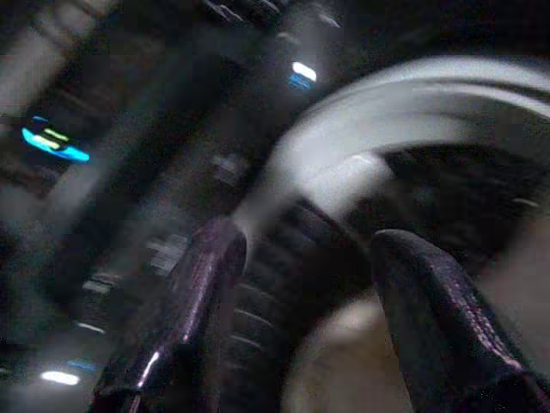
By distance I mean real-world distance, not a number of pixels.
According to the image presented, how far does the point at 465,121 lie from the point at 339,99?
114mm

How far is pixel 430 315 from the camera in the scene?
6.6cm

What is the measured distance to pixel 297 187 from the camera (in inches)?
14.38

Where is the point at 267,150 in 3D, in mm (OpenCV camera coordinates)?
(-10, -57, 352)

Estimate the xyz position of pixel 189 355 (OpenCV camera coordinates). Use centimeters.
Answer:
(-1.5, 2.5, 5.8)

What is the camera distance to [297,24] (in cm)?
30.4

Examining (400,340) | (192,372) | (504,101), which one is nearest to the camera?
(192,372)

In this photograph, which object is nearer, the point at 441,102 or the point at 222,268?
the point at 222,268

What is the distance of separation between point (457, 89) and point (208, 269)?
29.6 cm

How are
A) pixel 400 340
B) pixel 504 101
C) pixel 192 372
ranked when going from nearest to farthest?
pixel 192 372
pixel 400 340
pixel 504 101

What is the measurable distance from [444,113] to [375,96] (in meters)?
0.063

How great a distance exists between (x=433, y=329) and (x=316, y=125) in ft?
0.970

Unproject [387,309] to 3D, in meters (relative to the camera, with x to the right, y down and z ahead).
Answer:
(0.028, 0.026, 0.089)

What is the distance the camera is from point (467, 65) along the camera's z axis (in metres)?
0.280

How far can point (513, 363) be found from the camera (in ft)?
0.182

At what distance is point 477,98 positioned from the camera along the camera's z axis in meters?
0.284

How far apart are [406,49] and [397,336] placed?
29.7 cm

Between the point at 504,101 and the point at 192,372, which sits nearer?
the point at 192,372

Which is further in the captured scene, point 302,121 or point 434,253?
point 302,121

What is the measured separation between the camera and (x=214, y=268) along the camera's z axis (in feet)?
0.234

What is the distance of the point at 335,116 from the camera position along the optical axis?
0.340m

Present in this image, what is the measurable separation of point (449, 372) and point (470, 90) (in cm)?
28.6

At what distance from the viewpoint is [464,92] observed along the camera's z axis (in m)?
0.287
